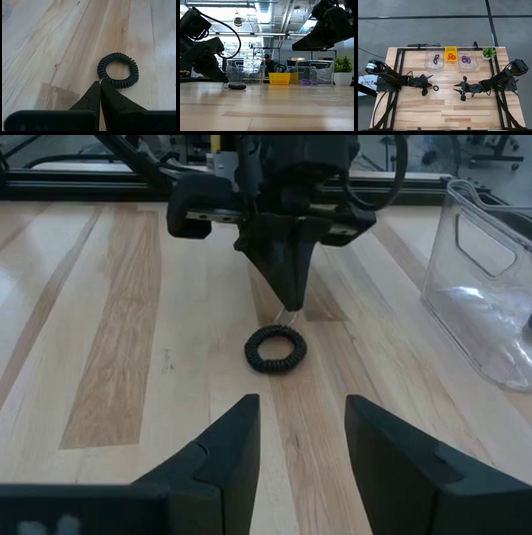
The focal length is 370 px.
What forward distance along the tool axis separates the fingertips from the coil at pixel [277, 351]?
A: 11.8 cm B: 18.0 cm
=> B
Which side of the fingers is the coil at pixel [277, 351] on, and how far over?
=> 0.5 cm left
